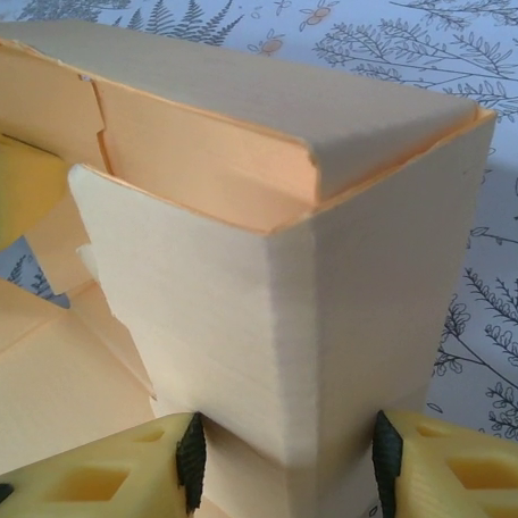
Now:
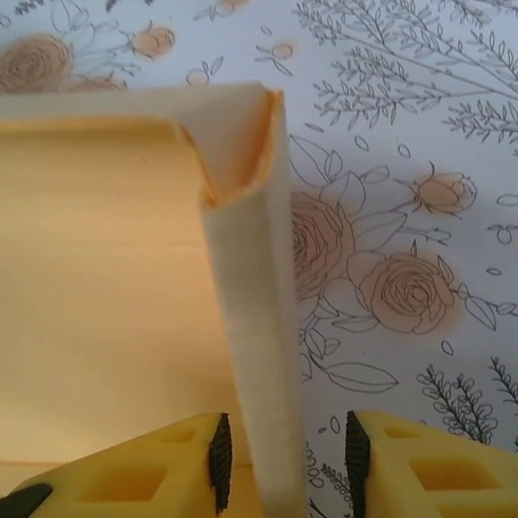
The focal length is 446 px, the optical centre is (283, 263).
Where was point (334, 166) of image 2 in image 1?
hidden
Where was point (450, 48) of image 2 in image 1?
[436, 50]
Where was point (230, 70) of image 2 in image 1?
hidden
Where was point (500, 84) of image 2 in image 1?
[477, 68]
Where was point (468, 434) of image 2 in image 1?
[445, 326]
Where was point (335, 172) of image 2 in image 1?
hidden
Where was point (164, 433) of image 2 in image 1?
on the gripper
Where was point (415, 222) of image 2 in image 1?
hidden
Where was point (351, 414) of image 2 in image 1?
on the gripper
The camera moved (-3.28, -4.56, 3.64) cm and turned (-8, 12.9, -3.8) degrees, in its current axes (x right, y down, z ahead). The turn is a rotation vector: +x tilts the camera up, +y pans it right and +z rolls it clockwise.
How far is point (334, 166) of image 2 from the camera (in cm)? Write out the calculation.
Same point in image 1: hidden, so can't triangulate
Depth by eye ≈ 16.0 cm
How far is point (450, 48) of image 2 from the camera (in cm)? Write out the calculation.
Same point in image 1: (436, 50)
Lens distortion: small
Corrected for the turn = (436, 50) rotated by (8, -12.9, 3.8) degrees = (353, -10)
Shift in x = 353 − 450 = -97 px
Pixels from centre = 353 − 283 = 70 px
Depth = (focal length × move right − pixels from centre × move ahead) / shift = (446 × (-3.28) − 70 × 3.64) / (-97) = (-1462.88 − 254.8) / (-97) = -1717.68 / (-97) = 17.7 cm
